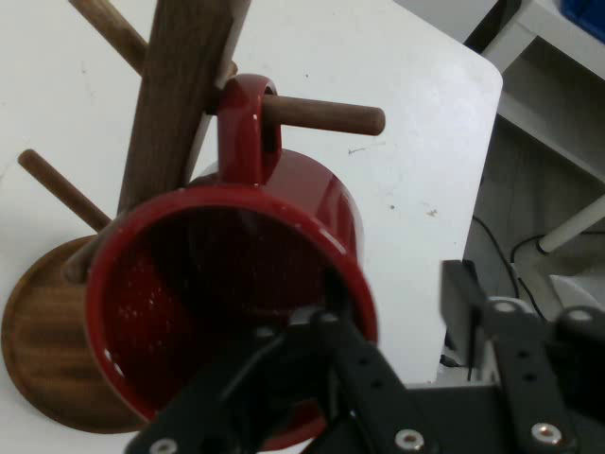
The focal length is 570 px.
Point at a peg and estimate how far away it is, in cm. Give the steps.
Pixel: (321, 113)
Opposite edges: (264, 108), (385, 122)
Span in the image = sqrt((385 - 264)^2 + (122 - 108)^2) = 122 px
Actual span ≈ 4.1 cm
Depth = focal length * actual span / span in the image = 570 * 4.1 / 122 = 19.2 cm
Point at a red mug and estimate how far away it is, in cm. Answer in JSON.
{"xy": [227, 285], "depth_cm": 25.3}
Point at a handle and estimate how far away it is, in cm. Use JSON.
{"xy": [248, 128], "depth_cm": 18.3}
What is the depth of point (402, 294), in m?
0.52
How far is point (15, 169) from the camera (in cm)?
43.3
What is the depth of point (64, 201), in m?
0.28
